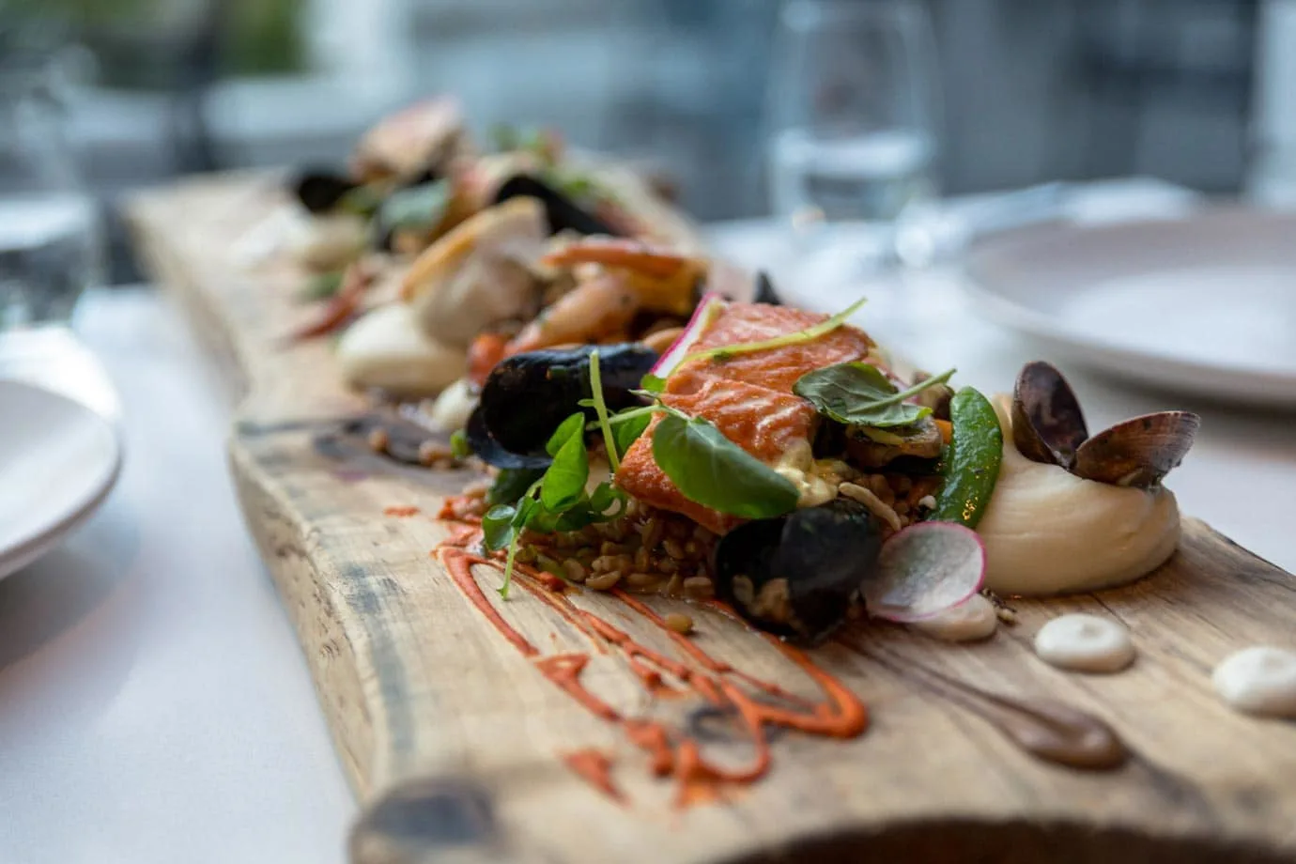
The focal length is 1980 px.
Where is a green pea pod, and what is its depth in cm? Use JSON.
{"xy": [969, 460], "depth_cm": 56.6}
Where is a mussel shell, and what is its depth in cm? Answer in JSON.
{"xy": [555, 390], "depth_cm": 60.7}
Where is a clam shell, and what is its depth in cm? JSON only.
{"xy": [1138, 450], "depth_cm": 54.8}
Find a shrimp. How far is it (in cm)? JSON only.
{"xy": [640, 270], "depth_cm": 70.6}
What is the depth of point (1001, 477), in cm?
56.8
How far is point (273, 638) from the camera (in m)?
0.626
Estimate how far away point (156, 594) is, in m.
0.661
